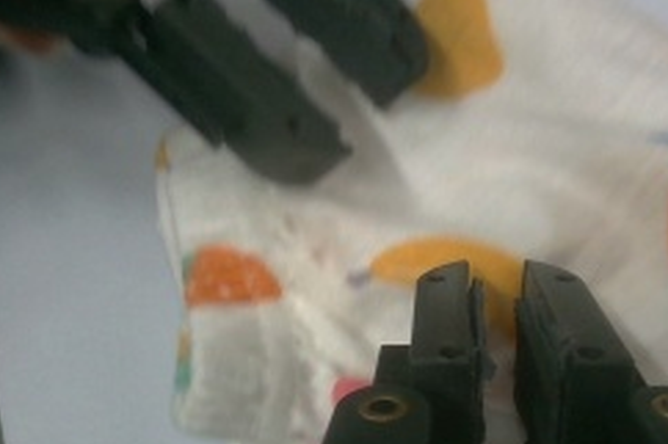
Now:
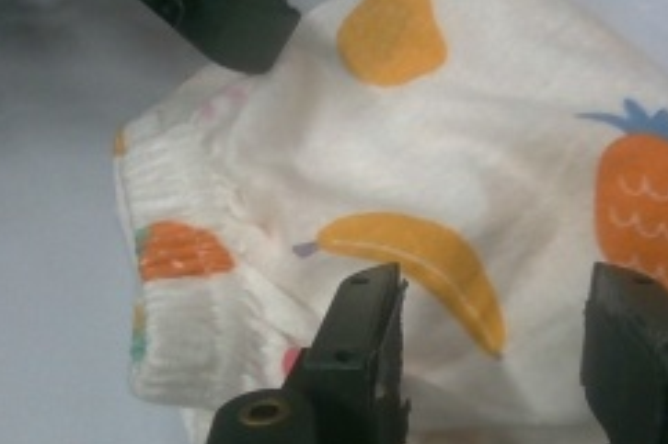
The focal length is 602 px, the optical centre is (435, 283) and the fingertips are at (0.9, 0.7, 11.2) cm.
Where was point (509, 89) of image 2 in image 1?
[573, 107]
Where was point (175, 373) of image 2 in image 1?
[221, 405]
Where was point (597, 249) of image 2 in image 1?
out of view
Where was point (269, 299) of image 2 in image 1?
[319, 328]
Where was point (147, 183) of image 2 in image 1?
[194, 203]
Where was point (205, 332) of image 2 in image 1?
[253, 362]
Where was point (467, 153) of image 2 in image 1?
[530, 175]
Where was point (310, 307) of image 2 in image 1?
[363, 335]
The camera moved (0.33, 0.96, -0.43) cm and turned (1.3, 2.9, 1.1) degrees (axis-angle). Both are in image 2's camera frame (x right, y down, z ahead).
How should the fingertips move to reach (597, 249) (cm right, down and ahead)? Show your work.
Same point in image 1: out of view, so can't triangulate
Depth by eye ~ 10.3 cm
Right of the camera = (x - centre x) * depth / focal length = (597 - 435) * 10.3 / 602 = 2.8 cm
Down from the camera = (y - centre y) * depth / focal length = (249 - 283) * 10.3 / 602 = -0.6 cm
Offset = (right, down, depth) - fingertips = (2.8, -0.6, 10.3) - (0.9, 0.7, 11.2) = (1.9, -1.3, -0.9) cm
Between the fingers? maybe
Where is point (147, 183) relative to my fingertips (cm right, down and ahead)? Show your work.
Same point in image 1: (194, 203)
Lens distortion: small
Corrected for the turn = (194, 203) rotated by (-1.3, -2.9, -1.1) degrees = (157, 220)
Shift in y = 220 - 183 = 37 px
Pixels from centre = 220 - 283 = -63 px
Depth = (focal length * move down - pixels from centre * move ahead) / shift = (602 * 0.96 - (-63) * (-0.43)) / 37 = (577.92 - 27.09) / 37 = 550.83 / 37 = 14.9 cm
Right of the camera = (x - centre x) * depth / focal length = (147 - 435) * 14.9 / 602 = -7.1 cm
Down from the camera = (y - centre y) * depth / focal length = (183 - 283) * 14.9 / 602 = -2.5 cm
Offset = (right, down, depth) - fingertips = (-7.1, -2.5, 14.9) - (0.9, 0.7, 11.2) = (-8.0, -3.2, 3.7) cm
Between the fingers? no
